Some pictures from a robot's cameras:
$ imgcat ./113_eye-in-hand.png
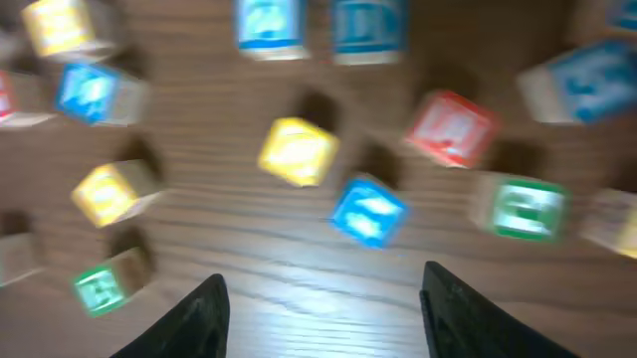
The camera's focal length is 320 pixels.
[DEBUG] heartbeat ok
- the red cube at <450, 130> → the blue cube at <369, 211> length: 2.3 inches
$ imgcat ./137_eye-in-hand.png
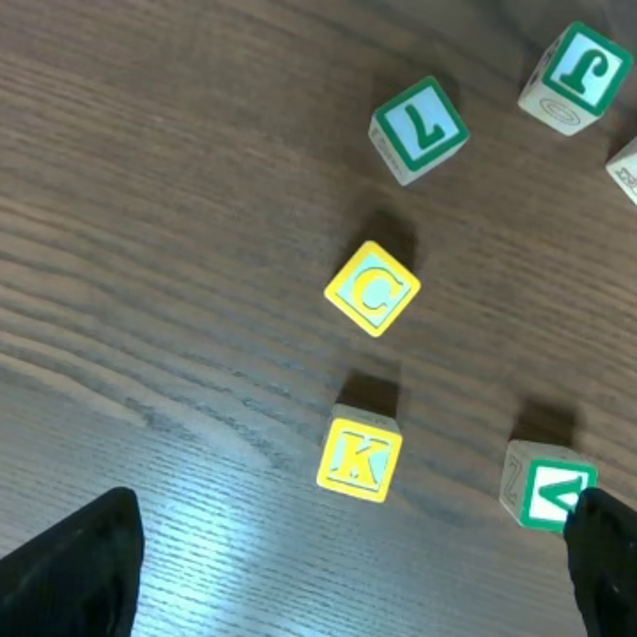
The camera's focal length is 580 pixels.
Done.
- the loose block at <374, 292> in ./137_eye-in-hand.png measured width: 1.2 inches
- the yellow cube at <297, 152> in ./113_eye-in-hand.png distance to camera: 7.0 inches
